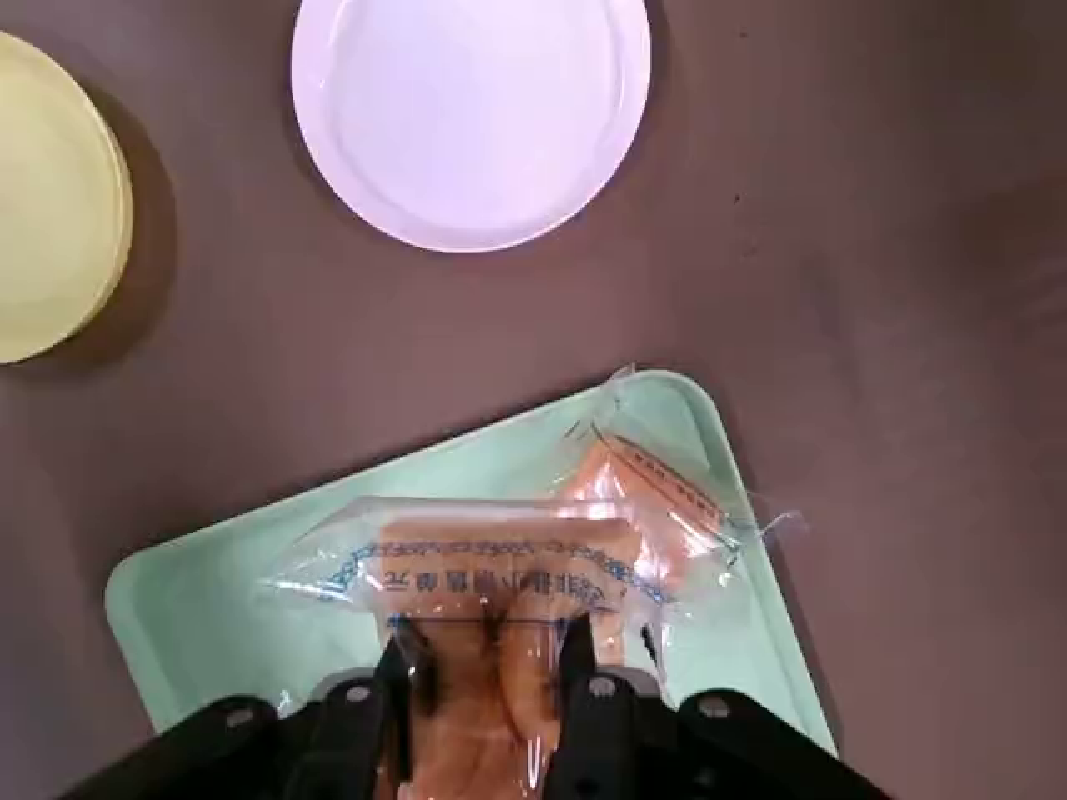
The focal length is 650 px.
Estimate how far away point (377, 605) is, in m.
0.170
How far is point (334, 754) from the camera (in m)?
0.086
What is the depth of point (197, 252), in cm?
37.1
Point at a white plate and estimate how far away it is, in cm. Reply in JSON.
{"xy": [464, 124], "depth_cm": 34.3}
